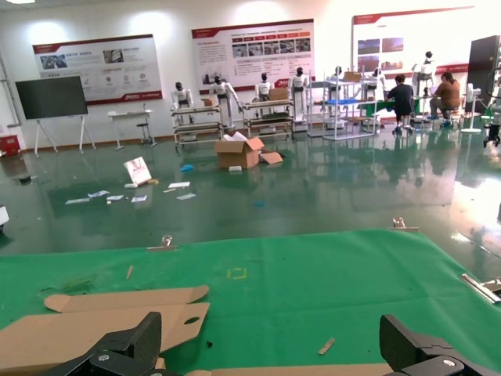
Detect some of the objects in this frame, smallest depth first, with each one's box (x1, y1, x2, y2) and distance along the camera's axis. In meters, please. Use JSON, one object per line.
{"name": "open cardboard box", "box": [0, 286, 209, 376], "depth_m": 0.433}
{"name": "open cardboard box", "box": [214, 137, 283, 168], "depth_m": 4.279}
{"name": "white standing fan", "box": [461, 83, 481, 133], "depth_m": 5.523}
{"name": "wall poster board", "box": [351, 6, 474, 74], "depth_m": 6.046}
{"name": "white humanoid robot", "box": [412, 51, 437, 96], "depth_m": 6.123}
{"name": "wall poster board", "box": [33, 34, 162, 105], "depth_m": 6.442}
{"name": "metal cart", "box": [171, 105, 223, 151], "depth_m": 6.449}
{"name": "wall poster board", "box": [192, 19, 315, 94], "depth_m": 6.467}
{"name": "black display screen", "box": [16, 76, 88, 120], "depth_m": 6.543}
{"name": "white humanoid robot", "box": [289, 67, 309, 122], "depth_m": 6.551}
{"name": "white humanoid robot", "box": [209, 76, 243, 127], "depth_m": 6.593}
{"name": "metal cart", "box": [243, 99, 294, 139], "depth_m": 6.624}
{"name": "white humanoid robot", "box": [255, 73, 275, 101], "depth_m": 6.627}
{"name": "white humanoid robot", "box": [171, 82, 194, 125], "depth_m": 6.634}
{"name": "white desk", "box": [108, 110, 157, 150], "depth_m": 6.645}

